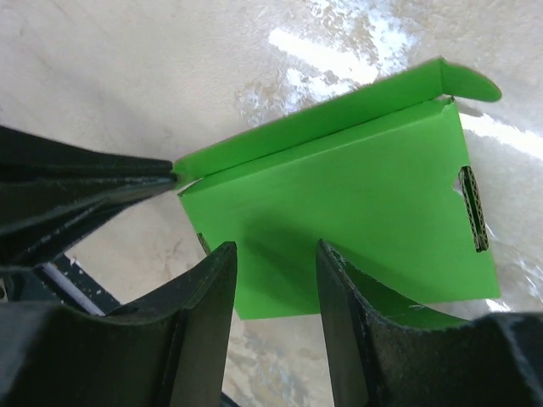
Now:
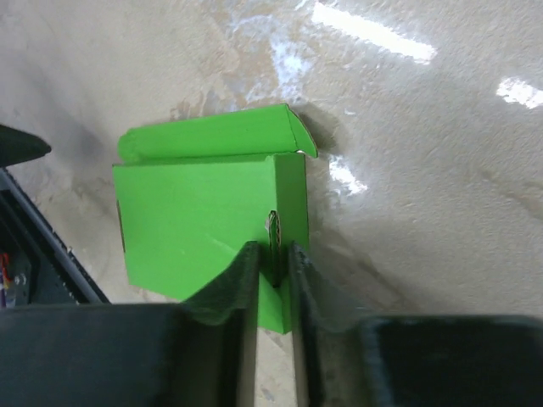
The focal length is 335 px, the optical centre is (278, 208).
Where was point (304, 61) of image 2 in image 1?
[409, 35]
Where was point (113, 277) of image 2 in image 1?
[139, 284]
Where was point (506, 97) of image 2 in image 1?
out of view
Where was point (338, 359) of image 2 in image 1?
on the gripper
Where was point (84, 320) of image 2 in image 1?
on the gripper
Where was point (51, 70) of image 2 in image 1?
[59, 57]
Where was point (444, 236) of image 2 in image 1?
out of view
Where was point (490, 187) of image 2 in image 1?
out of view
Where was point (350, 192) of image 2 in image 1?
hidden
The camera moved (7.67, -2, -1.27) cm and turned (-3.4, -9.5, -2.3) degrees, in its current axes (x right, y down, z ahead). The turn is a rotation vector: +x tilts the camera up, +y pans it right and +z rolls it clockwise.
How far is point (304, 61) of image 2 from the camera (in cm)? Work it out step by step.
Match in image 1: (409, 35)
Lens distortion: small
Corrected for the turn = (409, 35) rotated by (3.4, 9.5, 2.3) degrees = (493, -1)
Shift in x = 493 − 304 = 189 px
Pixels from centre = 493 − 278 = 215 px
Depth = (focal length × move right − pixels from centre × move ahead) / shift = (335 × 7.67 − 215 × (-1.27)) / 189 = (2569.45 − (-273.05)) / 189 = 2842.5 / 189 = 15.0 cm
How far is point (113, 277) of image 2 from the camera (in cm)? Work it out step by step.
Match in image 1: (139, 284)
Lens distortion: small
Corrected for the turn = (139, 284) rotated by (3.4, 9.5, 2.3) degrees = (199, 256)
Shift in x = 199 − 113 = 86 px
Pixels from centre = 199 − 278 = -79 px
Depth = (focal length × move right − pixels from centre × move ahead) / shift = (335 × 7.67 − (-79) × (-1.27)) / 86 = (2569.45 − 100.33) / 86 = 2469.12 / 86 = 28.7 cm
